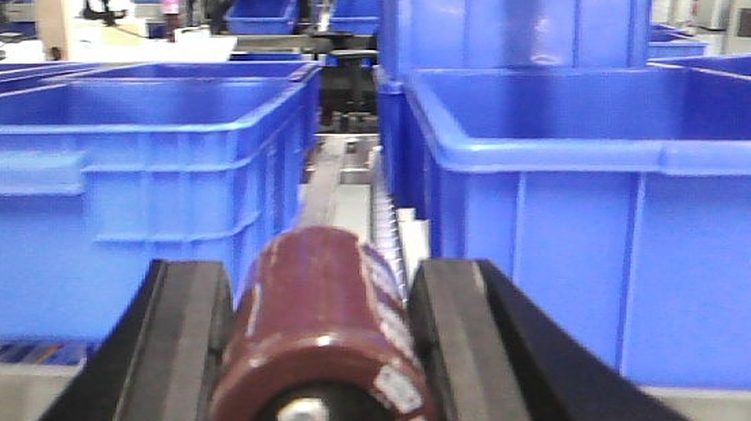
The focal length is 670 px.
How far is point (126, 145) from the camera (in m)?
0.461
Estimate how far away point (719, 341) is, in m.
0.409
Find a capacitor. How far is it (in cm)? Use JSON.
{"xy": [323, 391], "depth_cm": 8.9}
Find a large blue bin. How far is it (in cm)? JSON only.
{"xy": [564, 6], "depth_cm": 82.7}
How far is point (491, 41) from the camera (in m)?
0.845
